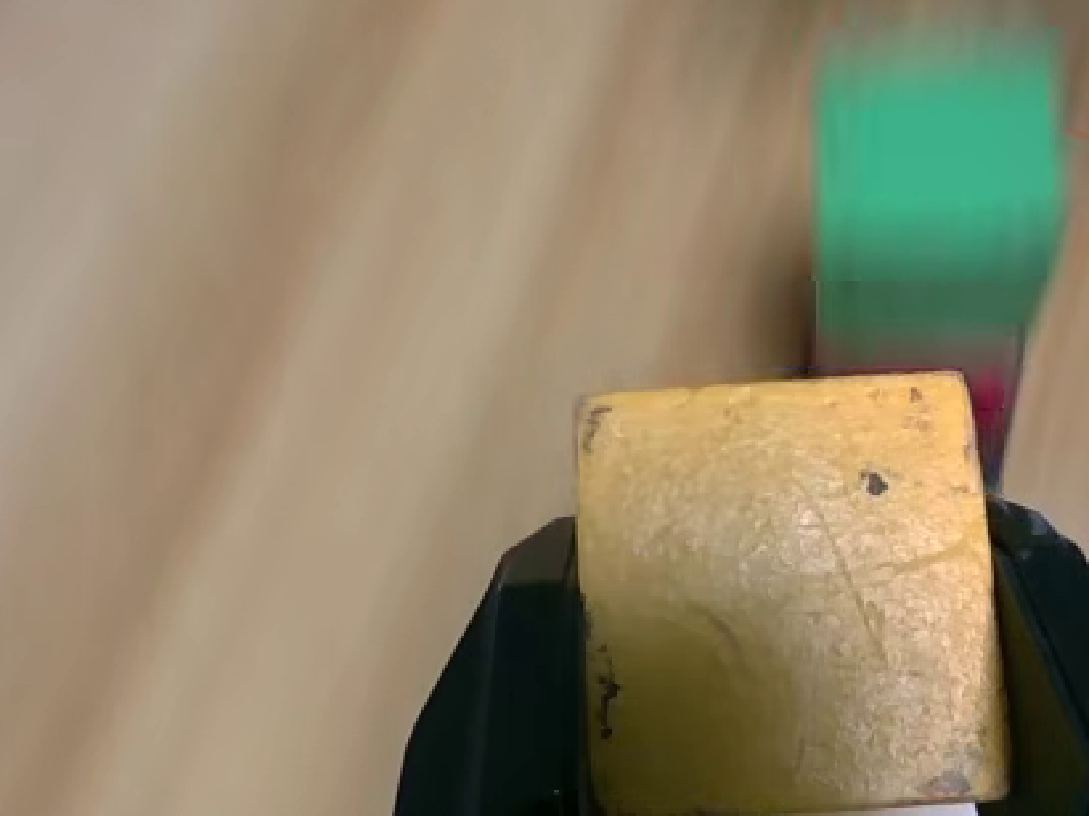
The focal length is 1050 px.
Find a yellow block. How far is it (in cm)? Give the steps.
Location: (796, 602)
Edges: (776, 383), (802, 812)
Size in pixels = sqrt((802 - 776)^2 + (812 - 383)^2) = 430 px
Real size: about 4.2 cm
Distance from the camera = focal length * real size / size in pixels = 1050 * 4.2 / 430 = 10.3 cm
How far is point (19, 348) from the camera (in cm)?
28.4
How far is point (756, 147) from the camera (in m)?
0.27
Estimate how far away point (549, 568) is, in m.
0.11
